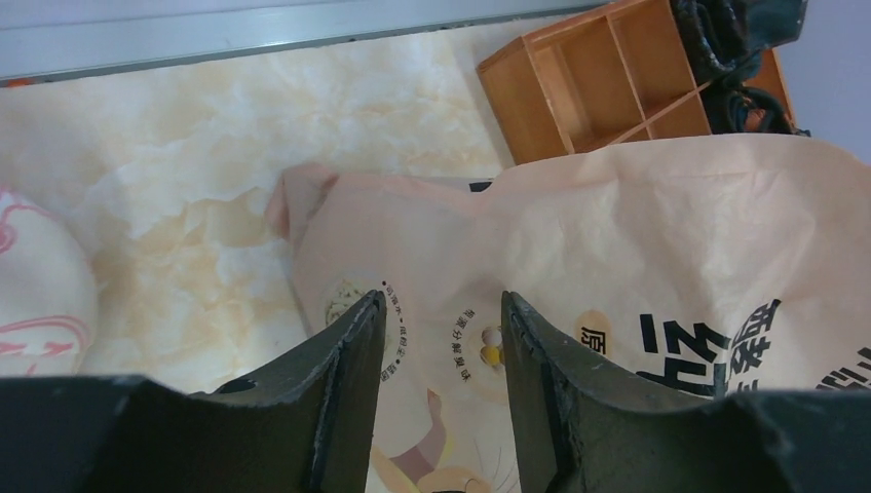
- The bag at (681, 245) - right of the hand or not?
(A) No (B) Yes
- B
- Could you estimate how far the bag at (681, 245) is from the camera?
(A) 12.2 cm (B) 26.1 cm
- A
